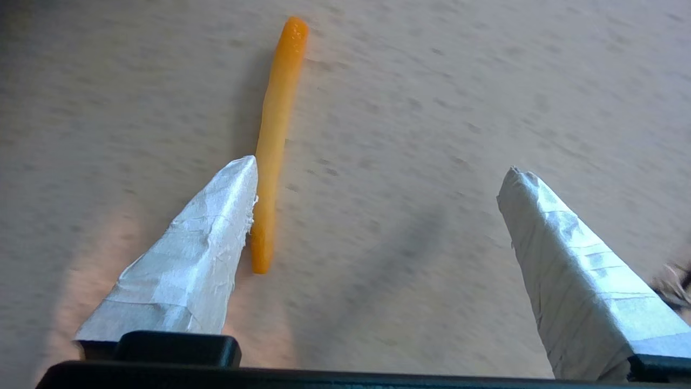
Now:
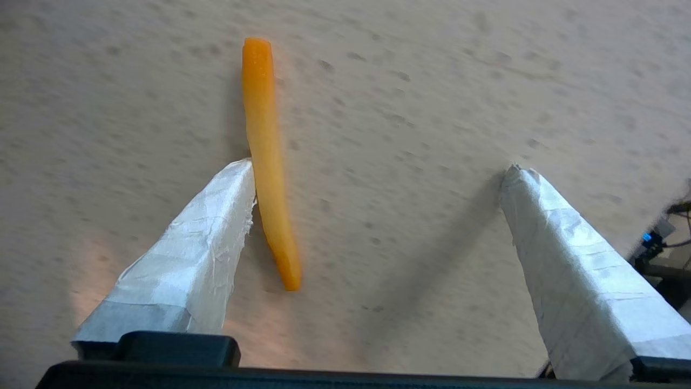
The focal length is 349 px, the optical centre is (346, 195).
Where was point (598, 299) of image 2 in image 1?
[596, 299]
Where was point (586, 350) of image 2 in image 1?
on the gripper
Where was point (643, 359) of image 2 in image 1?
on the gripper
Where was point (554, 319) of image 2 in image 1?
on the gripper
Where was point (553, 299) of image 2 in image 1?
on the gripper
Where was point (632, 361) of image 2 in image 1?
on the gripper
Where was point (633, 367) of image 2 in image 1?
on the gripper
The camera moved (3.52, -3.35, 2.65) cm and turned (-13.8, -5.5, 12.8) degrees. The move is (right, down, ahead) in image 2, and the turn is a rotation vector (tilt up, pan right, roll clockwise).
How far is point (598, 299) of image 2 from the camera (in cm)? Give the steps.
Match in image 1: (596, 299)
Lens distortion: small
Corrected for the turn = (596, 299) rotated by (13.8, 5.5, -12.8) degrees = (652, 153)
Shift in y = 153 − 299 = -146 px
Pixels from centre = 153 − 195 = -42 px
Depth = (focal length × move down − pixels from centre × move ahead) / shift = (349 × (-3.35) − (-42) × 2.65) / (-146) = (-1169.15 − (-111.3)) / (-146) = -1057.85 / (-146) = 7.2 cm
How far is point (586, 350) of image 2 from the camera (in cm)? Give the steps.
Match in image 1: it moves with the camera, so can't triangulate
Depth ≈ 7.5 cm
